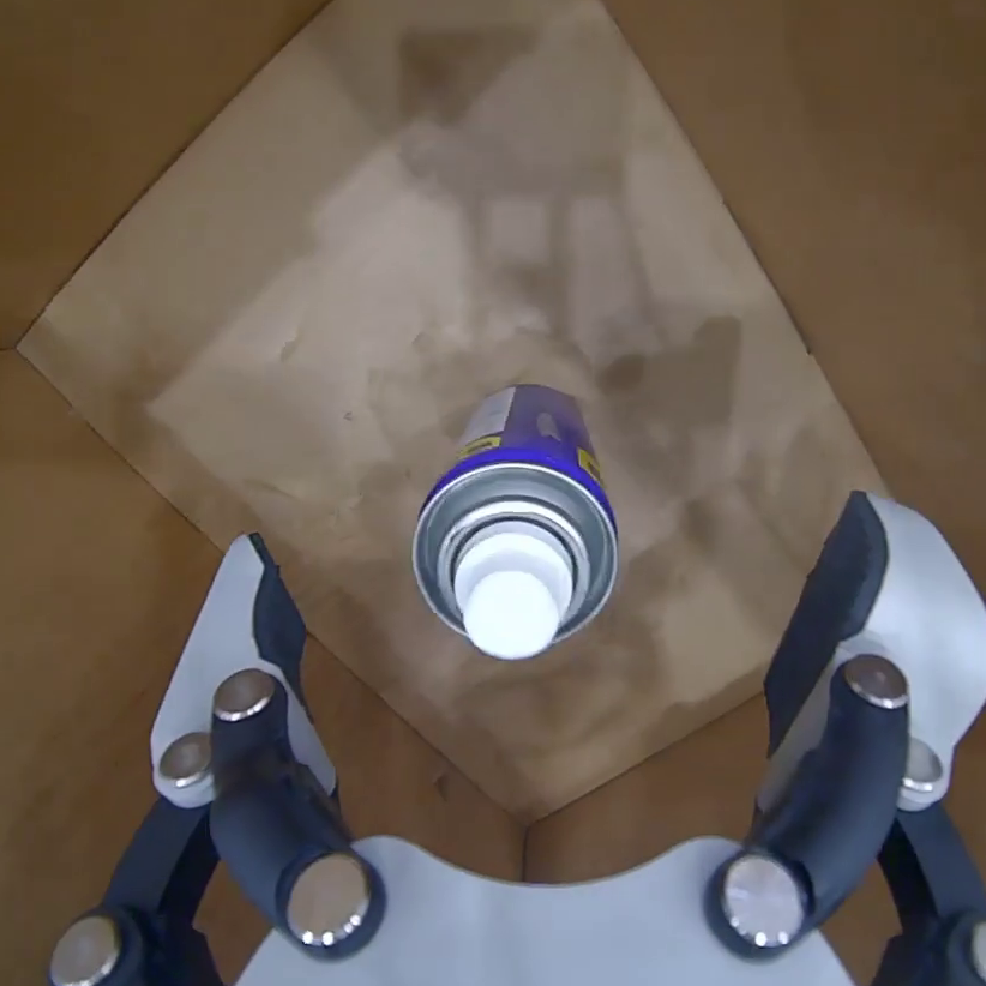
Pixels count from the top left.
Find the depth of the white cap. (Unit: centimeters) Just the number.
10.5
need width of the white cap
(Unit: centimeters) Just the number.
2.2
